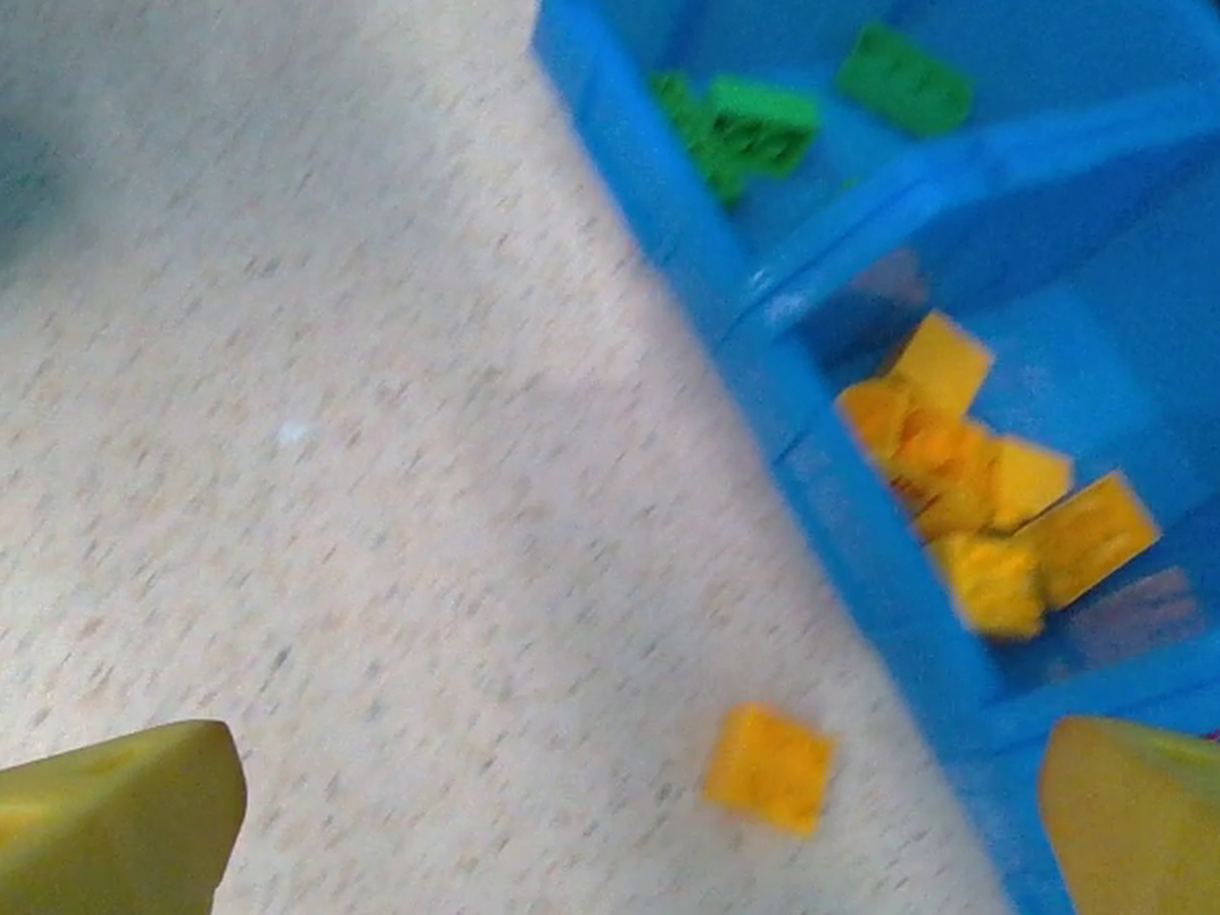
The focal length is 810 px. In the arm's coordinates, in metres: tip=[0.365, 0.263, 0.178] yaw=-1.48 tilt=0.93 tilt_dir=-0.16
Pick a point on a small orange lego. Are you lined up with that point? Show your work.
Small orange lego: at (769, 769)
Going straight down, the gripper lands at: (461, 804)
Offset right in the image: about 0.090 m
Offset up in the image: about 0.009 m
Image right, in the arm's axes = (cos(yaw), sin(yaw)) = (cos(-1.48), sin(-1.48)) = (0.091, -0.996)
Image up, in the arm's axes = (-sin(yaw), cos(yaw)) = (0.996, 0.091)
Move = offset right * image right + offset up * image up = 0.090 * (0.091, -0.996) + 0.009 * (0.996, 0.091) = (0.017, -0.089) m
Goal = tip + move = (0.365, 0.263) + (0.017, -0.089) = (0.382, 0.174) m
Length of the move = sqrt(0.017^2 + (-0.089)^2) = 0.091 m
Lined up (within 0.02 m)? 0.091 >= 0.02, so no
